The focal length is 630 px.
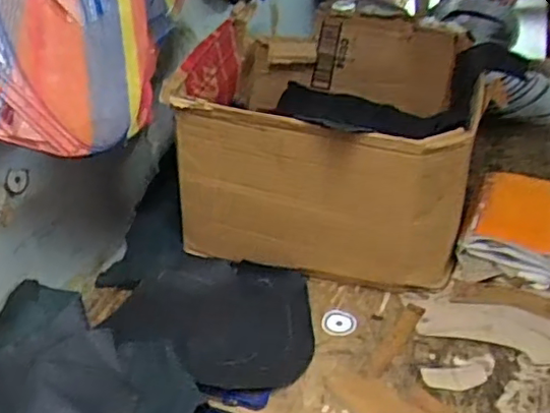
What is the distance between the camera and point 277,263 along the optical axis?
79.3cm

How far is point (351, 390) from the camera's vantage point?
64.1 centimetres

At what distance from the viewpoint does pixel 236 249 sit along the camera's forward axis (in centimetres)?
79.6

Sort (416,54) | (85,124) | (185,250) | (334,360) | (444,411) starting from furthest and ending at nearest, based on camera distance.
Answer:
1. (416,54)
2. (185,250)
3. (334,360)
4. (444,411)
5. (85,124)

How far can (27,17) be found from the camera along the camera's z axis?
19.62 inches

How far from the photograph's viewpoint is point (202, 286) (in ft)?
2.64

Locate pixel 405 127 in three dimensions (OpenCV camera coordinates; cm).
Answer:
(18.0, -10.9, 86.3)

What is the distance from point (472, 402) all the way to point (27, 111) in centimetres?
49.4

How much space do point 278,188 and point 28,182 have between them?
0.28m

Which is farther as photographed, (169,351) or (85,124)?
(169,351)

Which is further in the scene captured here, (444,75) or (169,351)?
(444,75)

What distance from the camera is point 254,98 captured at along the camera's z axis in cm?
100.4

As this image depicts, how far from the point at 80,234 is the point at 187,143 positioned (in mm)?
204

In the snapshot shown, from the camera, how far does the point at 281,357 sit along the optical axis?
27.24 inches

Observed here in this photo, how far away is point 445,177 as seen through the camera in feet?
2.22

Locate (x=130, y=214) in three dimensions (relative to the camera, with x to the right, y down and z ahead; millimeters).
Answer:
(-208, 11, 905)

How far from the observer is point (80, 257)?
0.81m

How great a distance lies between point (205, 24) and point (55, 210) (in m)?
0.44

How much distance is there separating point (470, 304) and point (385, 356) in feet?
0.42

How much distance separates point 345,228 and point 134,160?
35.0 cm

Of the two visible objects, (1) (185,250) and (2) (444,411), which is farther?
(1) (185,250)

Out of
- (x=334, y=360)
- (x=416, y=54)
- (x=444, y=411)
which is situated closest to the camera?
(x=444, y=411)

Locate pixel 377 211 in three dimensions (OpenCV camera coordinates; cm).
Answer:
(11.5, 0.5, 70.1)
